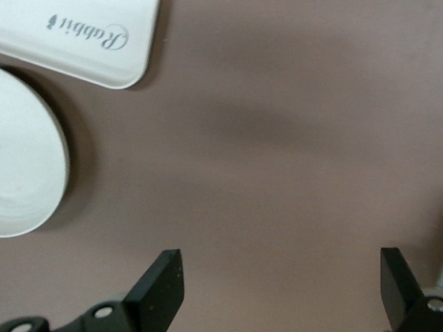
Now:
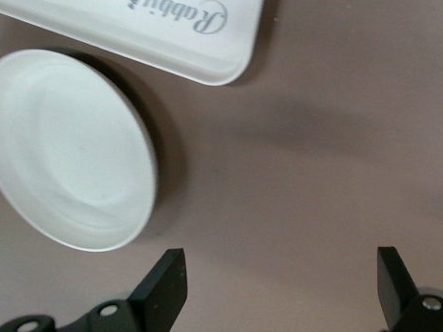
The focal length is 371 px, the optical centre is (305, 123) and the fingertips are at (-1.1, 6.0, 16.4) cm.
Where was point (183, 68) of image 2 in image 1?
[91, 75]
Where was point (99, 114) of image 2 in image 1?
[17, 115]
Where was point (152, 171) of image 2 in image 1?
[65, 164]
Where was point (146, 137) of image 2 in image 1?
[60, 134]
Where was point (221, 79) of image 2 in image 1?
[123, 84]
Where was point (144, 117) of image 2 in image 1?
[59, 117]
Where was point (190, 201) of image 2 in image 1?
[98, 189]
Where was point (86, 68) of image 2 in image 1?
[9, 77]
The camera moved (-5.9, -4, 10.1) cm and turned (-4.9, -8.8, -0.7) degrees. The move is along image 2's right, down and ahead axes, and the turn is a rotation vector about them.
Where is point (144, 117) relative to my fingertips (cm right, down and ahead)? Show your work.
In image 1: (59, 117)
Lens distortion: small
With the camera's turn undone = (59, 117) rotated by (4.9, 8.8, 0.7) degrees = (133, 84)
Shift in y = 84 - 117 = -33 px
Pixels from centre = 84 - 123 = -39 px
Depth = (focal length · move down - pixels from centre · move ahead) / shift = (371 · (-4) - (-39) · 10.1) / (-33) = (-1484 - (-393.9)) / (-33) = -1090.1 / (-33) = 33.0 cm
Right of the camera ≈ -14.5 cm
Down from the camera ≈ -0.5 cm
From the fingertips = (right, down, depth) - fingertips = (-14.5, -0.5, 33.0) - (-1.1, 6.0, 16.4) = (-13.4, -6.5, 16.6) cm
Is that point where the fingertips would close? no
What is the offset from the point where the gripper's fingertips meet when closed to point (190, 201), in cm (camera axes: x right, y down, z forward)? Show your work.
In image 1: (98, 189)
Lens distortion: small
With the camera's turn undone = (98, 189) rotated by (4.9, 8.8, 0.7) degrees = (169, 151)
Shift in y = 151 - 201 = -50 px
Pixels from centre = 151 - 123 = 28 px
Depth = (focal length · move down - pixels from centre · move ahead) / shift = (371 · (-4) - 28 · 10.1) / (-50) = (-1484 - 282.8) / (-50) = -1766.8 / (-50) = 35.3 cm
Right of the camera = (x - centre x) · depth / focal length = (190 - 305) · 35.3 / 371 = -10.9 cm
Down from the camera = (y - centre y) · depth / focal length = (201 - 123) · 35.3 / 371 = 7.4 cm
From the fingertips = (right, down, depth) - fingertips = (-10.9, 7.4, 35.3) - (-1.1, 6.0, 16.4) = (-9.8, 1.4, 18.9) cm
Is that point where the fingertips would close? no
